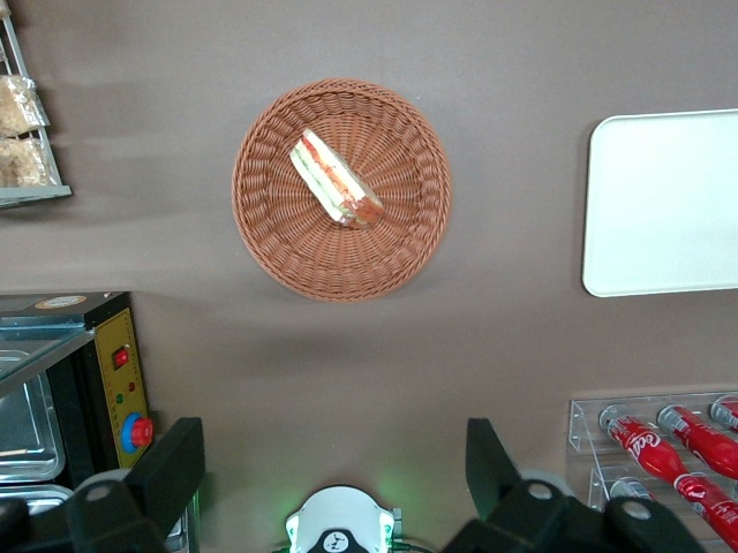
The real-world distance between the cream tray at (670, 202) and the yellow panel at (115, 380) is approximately 84 centimetres.
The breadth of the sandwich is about 5 centimetres.
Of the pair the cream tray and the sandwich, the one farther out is the cream tray.
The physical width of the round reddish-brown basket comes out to 29 centimetres.
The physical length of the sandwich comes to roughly 15 centimetres.
